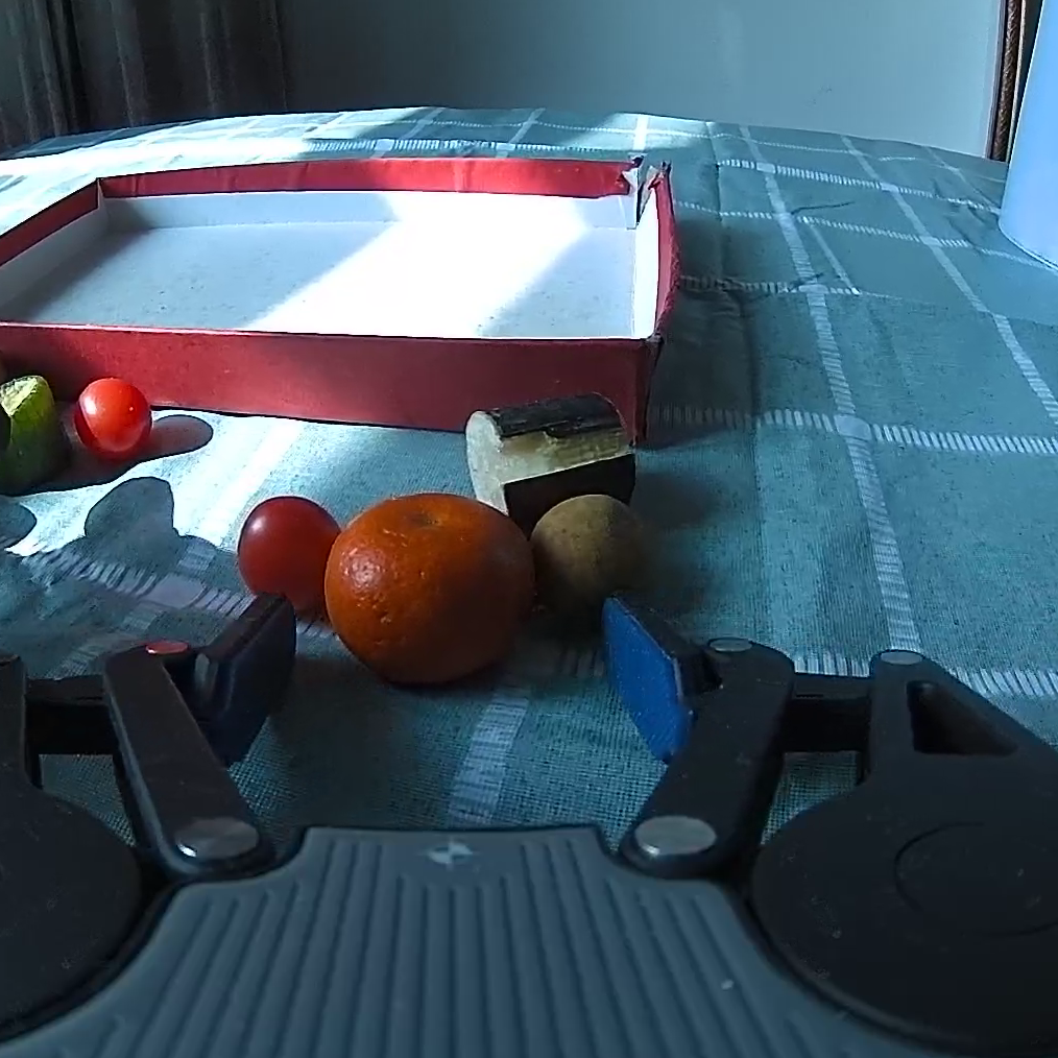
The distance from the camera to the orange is 0.146 meters.
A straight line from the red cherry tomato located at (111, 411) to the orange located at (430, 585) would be 0.138 meters long.
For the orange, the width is 0.042 meters.
